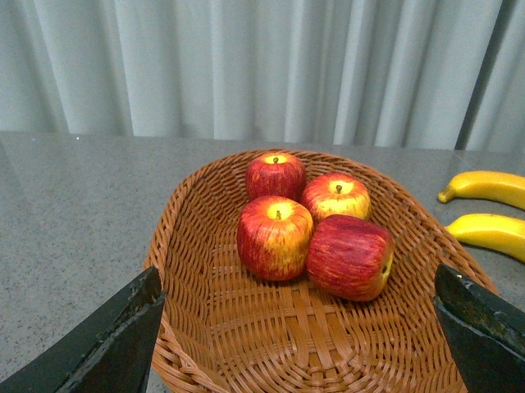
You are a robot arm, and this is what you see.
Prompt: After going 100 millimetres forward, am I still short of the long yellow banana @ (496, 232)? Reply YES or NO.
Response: YES

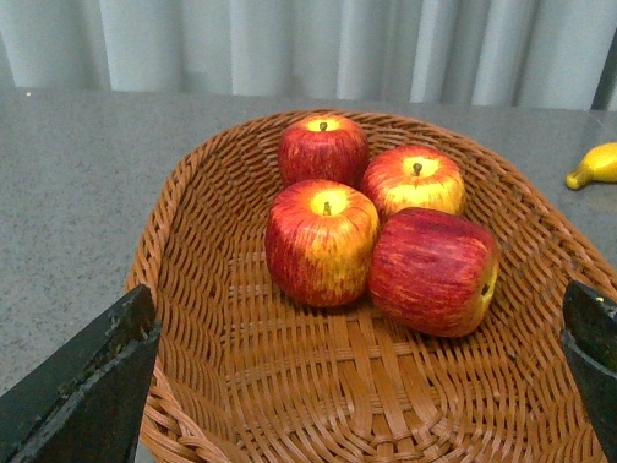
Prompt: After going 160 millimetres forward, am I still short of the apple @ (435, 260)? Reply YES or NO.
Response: NO

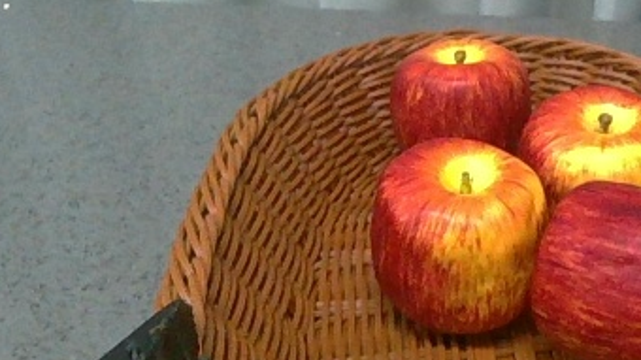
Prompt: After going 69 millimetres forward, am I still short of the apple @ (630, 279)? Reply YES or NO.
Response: YES

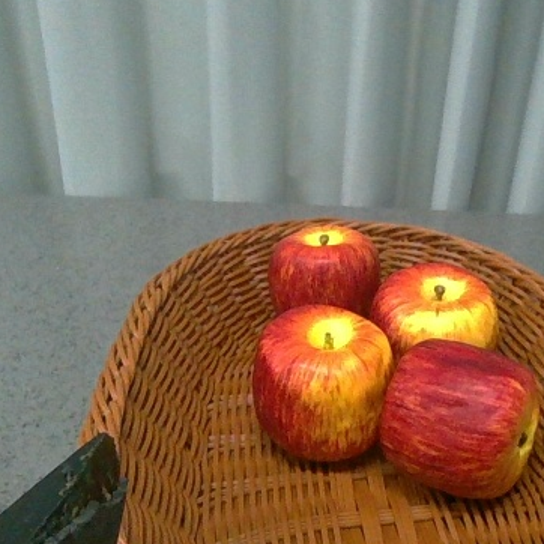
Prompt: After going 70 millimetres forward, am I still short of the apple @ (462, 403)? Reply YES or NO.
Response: YES

